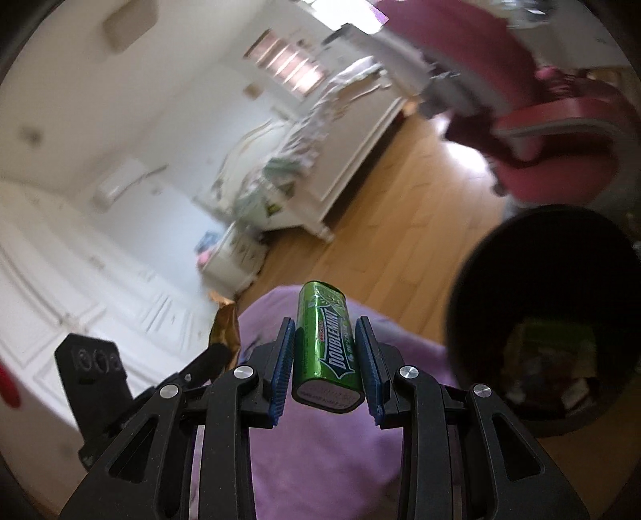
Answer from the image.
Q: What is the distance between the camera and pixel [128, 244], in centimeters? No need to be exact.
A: Roughly 223 centimeters.
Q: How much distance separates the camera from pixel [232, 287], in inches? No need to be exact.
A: Roughly 116 inches.
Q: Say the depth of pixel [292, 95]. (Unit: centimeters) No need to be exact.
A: Roughly 342 centimeters.
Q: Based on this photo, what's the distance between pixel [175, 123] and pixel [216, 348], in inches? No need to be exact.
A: Roughly 163 inches.
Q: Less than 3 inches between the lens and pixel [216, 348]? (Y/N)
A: N.
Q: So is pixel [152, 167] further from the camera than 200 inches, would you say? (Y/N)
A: N.
